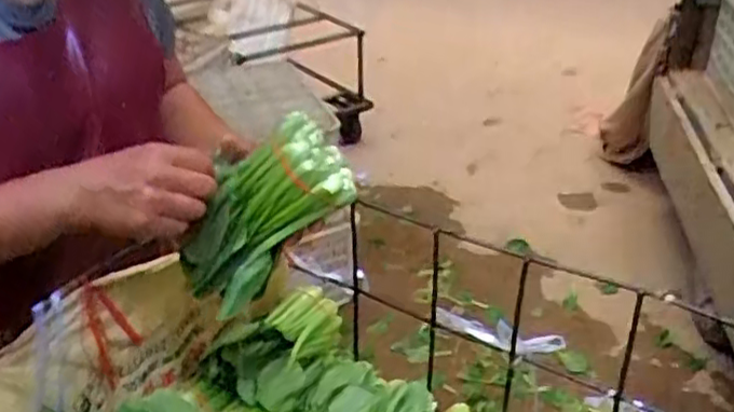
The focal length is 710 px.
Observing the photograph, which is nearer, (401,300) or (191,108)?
(191,108)

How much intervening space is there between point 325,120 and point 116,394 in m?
1.439

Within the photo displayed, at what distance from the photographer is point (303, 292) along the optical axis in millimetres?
1044

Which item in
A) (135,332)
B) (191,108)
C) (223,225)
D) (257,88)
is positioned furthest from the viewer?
(257,88)

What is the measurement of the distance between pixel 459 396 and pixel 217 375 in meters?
1.348

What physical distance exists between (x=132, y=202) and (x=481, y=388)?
5.455 feet

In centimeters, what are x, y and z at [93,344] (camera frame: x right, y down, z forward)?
(-31.0, 15.7, 80.6)

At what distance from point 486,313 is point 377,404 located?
5.778 ft

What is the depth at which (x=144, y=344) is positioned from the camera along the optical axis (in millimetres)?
865

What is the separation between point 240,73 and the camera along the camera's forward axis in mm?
2695

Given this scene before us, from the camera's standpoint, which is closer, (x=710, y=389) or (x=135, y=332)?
(x=135, y=332)

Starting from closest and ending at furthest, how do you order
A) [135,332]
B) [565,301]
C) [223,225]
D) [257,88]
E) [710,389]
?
[223,225] → [135,332] → [710,389] → [565,301] → [257,88]

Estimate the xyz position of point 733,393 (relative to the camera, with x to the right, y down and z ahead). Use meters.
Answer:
(1.089, 0.557, 2.116)

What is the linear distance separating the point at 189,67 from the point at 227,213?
2.117m

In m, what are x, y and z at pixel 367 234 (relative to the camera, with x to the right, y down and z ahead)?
(0.002, 0.105, 2.619)

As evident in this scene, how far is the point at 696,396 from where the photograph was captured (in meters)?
2.081

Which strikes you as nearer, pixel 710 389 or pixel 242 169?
pixel 242 169

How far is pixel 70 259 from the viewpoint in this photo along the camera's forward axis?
0.884m

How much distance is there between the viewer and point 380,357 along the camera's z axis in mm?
2265

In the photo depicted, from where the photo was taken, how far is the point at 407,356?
2219 mm

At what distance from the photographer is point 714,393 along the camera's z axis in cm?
209.2

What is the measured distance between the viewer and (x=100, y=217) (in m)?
0.646

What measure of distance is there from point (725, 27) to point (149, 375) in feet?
6.878
